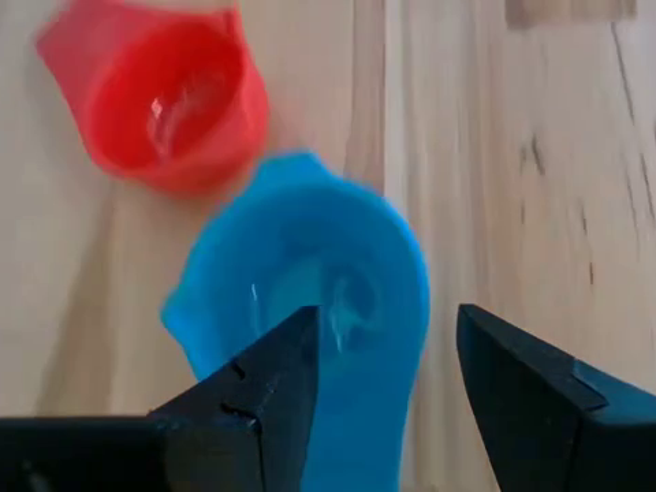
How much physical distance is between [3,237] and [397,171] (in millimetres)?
157

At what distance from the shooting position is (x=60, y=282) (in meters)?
0.171

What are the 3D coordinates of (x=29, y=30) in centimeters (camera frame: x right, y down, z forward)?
(-13.5, -9.8, 20.6)

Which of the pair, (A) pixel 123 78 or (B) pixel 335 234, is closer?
(B) pixel 335 234

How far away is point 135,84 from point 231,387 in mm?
134

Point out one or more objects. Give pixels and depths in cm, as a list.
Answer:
- teal cup [317,293]: 14.1 cm
- pink cup [159,96]: 16.6 cm

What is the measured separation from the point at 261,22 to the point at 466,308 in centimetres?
14.4

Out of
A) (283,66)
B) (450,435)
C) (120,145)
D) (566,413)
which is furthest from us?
(283,66)

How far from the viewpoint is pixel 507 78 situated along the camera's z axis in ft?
0.499

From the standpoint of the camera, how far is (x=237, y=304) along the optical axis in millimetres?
132

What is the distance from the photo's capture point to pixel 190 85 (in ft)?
0.553

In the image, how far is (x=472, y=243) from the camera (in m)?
0.141

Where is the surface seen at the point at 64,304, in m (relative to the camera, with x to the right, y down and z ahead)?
(-0.097, 0.022, 0.168)

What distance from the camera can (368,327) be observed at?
0.133 metres

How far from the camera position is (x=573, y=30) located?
0.151 metres

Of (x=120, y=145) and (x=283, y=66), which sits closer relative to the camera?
(x=120, y=145)

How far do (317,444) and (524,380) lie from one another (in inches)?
2.99

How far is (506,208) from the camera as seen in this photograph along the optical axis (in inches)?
5.58
